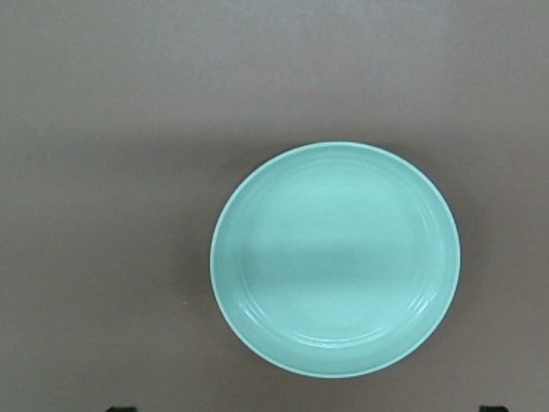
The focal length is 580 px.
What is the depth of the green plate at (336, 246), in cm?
45.9
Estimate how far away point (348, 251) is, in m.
0.477
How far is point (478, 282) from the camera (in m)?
0.496
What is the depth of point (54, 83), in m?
0.430
